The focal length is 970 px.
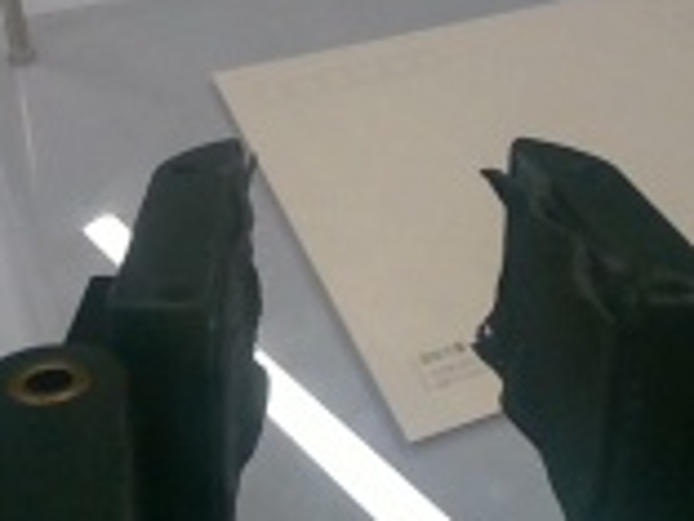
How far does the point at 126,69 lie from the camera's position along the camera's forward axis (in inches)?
11.22

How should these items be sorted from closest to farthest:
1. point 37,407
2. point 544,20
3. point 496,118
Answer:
point 37,407 < point 496,118 < point 544,20

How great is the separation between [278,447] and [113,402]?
0.145 meters

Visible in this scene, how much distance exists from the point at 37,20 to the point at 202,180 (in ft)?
0.763

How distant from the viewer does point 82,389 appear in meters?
0.067

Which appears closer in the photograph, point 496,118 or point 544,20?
point 496,118

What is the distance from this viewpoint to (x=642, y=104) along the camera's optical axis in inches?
11.48

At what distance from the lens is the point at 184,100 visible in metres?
0.278

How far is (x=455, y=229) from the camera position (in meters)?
0.252

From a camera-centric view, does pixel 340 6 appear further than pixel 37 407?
Yes

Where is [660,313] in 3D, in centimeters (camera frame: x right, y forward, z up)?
(2.3, 7.4, -0.4)

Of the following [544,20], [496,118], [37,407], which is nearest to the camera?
[37,407]

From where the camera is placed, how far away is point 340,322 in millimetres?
230

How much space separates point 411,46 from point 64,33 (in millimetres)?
109

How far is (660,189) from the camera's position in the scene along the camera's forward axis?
0.267m

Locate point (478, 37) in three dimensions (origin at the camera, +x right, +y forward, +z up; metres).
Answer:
(0.042, 0.309, 0.072)

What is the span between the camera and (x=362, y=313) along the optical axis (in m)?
0.232

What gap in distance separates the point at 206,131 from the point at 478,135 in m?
0.077

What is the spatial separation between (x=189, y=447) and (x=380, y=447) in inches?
5.52

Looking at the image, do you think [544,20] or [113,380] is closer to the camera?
[113,380]

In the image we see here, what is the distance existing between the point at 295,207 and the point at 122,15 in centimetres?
10.1

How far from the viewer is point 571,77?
11.73 inches

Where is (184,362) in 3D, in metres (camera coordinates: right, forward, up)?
(-0.012, 0.071, -0.007)
